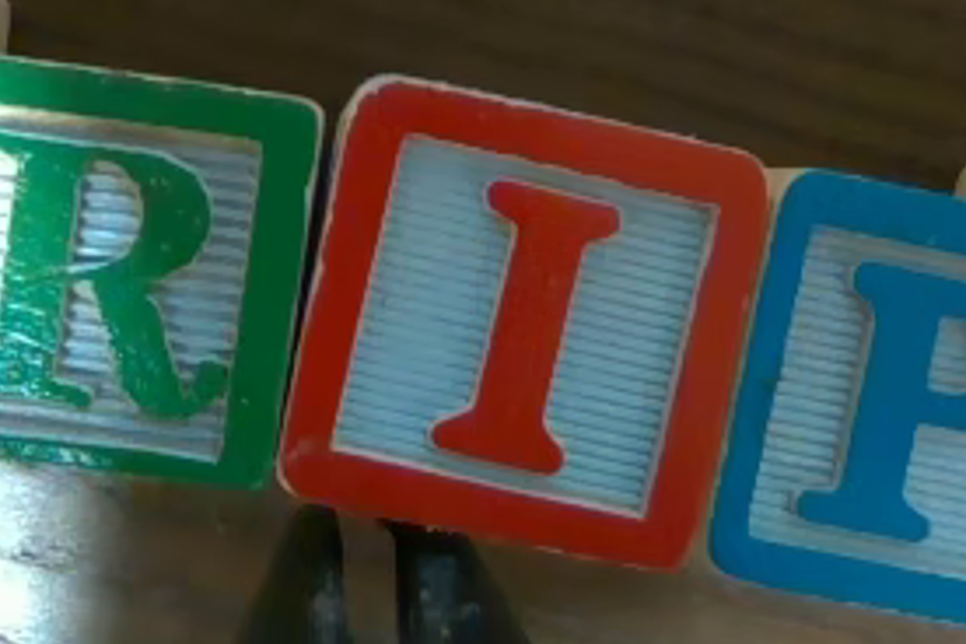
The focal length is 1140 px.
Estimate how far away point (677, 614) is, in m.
0.110
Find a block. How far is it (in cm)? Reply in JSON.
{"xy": [509, 407], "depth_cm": 7.9}
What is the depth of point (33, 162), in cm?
7.7
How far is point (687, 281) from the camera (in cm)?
7.9
